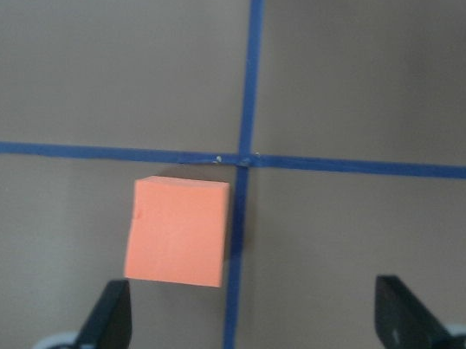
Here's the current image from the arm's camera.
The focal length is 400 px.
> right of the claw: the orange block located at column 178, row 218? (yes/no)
No
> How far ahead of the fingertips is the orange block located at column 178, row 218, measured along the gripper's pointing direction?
Around 8.6 cm forward.
